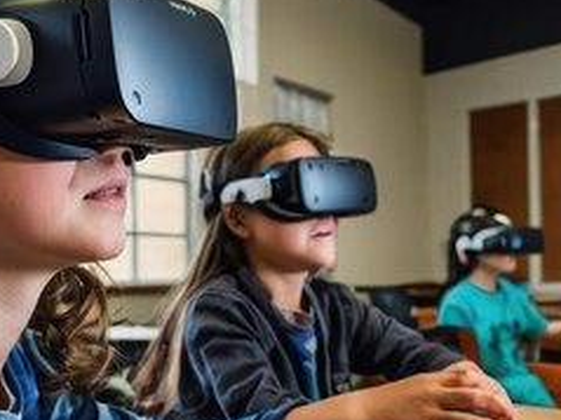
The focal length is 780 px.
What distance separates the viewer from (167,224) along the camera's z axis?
248 inches

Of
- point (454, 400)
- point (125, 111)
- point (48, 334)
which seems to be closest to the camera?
point (125, 111)

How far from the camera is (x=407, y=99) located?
9.00 m

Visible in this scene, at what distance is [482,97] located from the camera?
29.0 ft

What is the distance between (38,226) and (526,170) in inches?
326

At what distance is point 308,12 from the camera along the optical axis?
7.54 meters

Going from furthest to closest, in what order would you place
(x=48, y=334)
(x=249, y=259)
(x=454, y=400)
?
(x=249, y=259)
(x=454, y=400)
(x=48, y=334)

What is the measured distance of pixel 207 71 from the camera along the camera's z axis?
0.62 metres

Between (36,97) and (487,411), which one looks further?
(487,411)

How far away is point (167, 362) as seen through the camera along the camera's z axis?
1418 mm

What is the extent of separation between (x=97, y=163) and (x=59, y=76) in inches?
4.6

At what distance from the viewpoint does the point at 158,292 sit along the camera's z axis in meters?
5.76

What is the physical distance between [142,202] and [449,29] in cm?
464

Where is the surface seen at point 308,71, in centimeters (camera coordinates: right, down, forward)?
(23, -127, 749)

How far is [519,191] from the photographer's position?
27.7ft

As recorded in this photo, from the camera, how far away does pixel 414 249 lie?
8.89m

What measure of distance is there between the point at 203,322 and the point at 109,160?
2.35 ft

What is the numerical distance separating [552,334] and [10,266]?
375cm

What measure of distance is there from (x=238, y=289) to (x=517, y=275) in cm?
719

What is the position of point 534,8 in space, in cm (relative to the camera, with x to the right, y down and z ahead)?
(245, -197, 839)

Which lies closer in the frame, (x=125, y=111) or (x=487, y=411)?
(x=125, y=111)

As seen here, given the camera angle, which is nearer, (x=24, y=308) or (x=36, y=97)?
(x=36, y=97)

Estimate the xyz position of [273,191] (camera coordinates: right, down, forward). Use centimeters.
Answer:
(-2, -3, 145)
